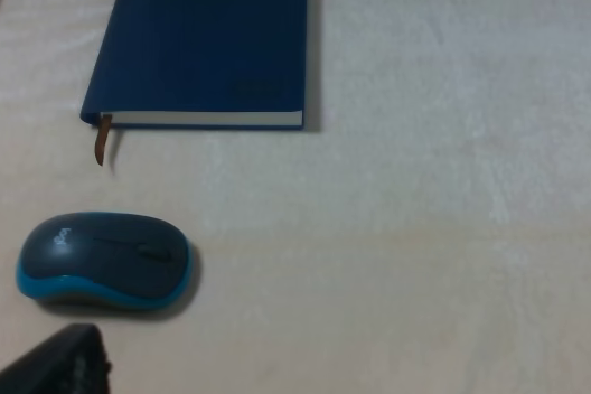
Input: how much left or right till im lined up with the navy notebook
Output: Left by 0.109 m.
Input: how much left or right till im lined up with the mouse
Output: Left by 0.124 m.
Input: Forward distance along the gripper's pointing direction, fingertips to the mouse?
Output: 0.239 m.
Input: What's the depth to the navy notebook?
Output: 0.517 m.
